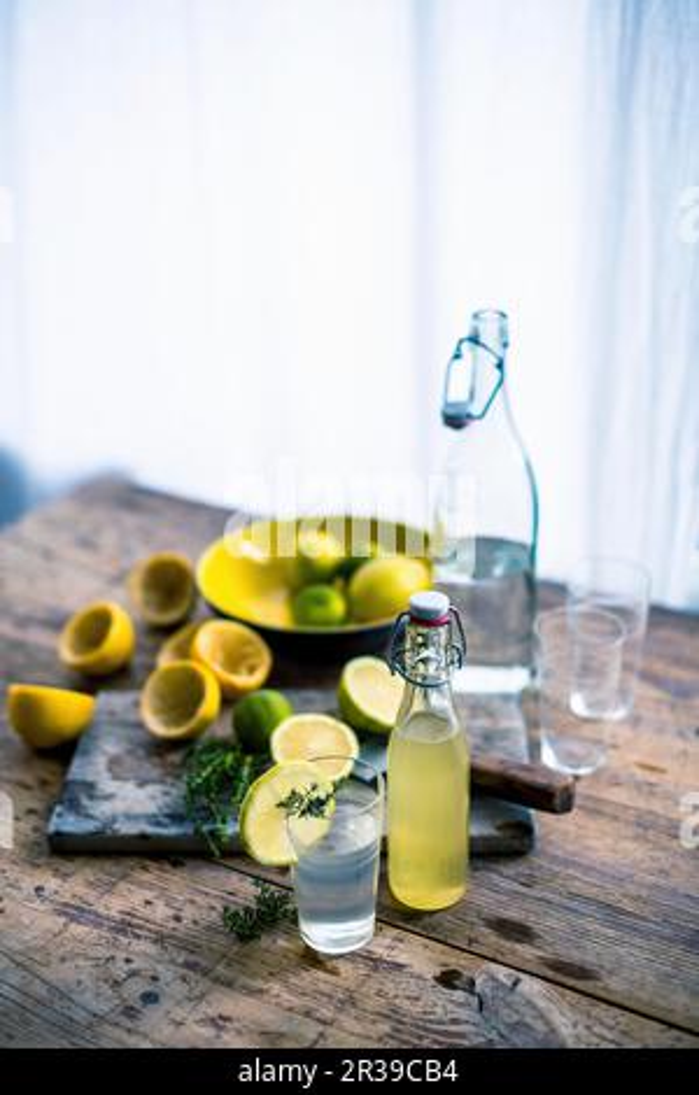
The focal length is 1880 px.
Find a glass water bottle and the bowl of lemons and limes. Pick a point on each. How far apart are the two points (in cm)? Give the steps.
Glass water bottle: at (485, 511), depth ≈ 142.1 cm
Bowl of lemons and limes: at (315, 581), depth ≈ 149.6 cm
Difference across the image ≈ 14.1 cm
Depth difference = 149.6 - 142.1 = 7.5 cm
Straight-line distance = sqrt(difference across the image^2 + depth difference^2) = sqrt(14.1^2 + 7.5^2) = 16.0 cm
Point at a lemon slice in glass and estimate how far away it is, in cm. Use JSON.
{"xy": [273, 814], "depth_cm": 117.5}
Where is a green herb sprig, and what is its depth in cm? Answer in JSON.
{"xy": [217, 786], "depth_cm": 126.8}
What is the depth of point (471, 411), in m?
1.361
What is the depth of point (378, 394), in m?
1.674
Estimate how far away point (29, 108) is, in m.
1.774
